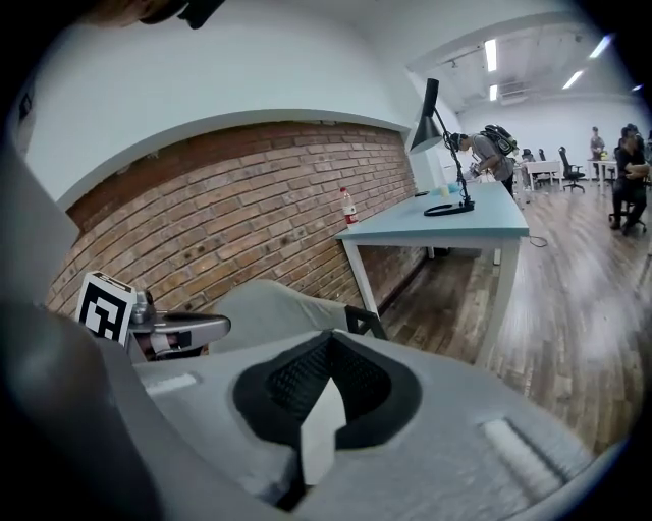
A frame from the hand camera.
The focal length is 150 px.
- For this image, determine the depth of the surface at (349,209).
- 76.9 centimeters.
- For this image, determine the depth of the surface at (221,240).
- 54.9 centimeters.
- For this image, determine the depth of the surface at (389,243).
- 60.6 centimeters.
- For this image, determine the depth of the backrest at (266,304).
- 48.6 centimeters.
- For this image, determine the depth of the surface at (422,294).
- 116.2 centimeters.
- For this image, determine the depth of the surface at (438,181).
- 130.6 centimeters.
